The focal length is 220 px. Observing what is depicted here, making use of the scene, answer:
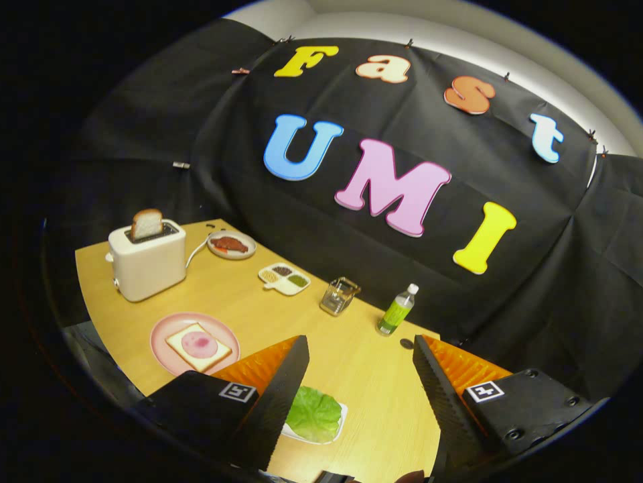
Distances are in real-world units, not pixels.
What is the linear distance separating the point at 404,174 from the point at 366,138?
20.8 cm

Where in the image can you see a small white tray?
(339, 425)

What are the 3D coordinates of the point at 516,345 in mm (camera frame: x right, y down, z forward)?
(785, 508, 537)

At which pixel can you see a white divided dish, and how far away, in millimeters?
(284, 278), 726 millimeters

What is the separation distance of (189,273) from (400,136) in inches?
34.28

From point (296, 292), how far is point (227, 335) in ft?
0.99

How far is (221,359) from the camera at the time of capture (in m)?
0.34

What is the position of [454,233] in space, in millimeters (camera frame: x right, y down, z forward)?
(465, -36, 673)

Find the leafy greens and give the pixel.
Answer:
[313, 415]

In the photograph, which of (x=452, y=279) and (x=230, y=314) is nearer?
(x=230, y=314)

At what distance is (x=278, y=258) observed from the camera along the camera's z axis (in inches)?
34.94

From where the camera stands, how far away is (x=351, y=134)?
2.391ft

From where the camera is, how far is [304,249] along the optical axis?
2.963ft

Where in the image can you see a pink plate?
(163, 335)

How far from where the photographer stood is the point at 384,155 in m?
0.70

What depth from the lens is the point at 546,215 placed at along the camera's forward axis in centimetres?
50.3

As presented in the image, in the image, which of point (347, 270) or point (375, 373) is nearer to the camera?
point (375, 373)

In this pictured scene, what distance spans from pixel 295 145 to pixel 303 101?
0.25 m

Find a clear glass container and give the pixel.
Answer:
(339, 295)

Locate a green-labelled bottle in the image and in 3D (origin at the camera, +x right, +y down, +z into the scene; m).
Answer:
(396, 310), at (0.207, 0.229, 0.573)

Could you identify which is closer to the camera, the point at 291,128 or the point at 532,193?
the point at 532,193

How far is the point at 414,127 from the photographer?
638 millimetres

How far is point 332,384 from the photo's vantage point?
38.3 cm
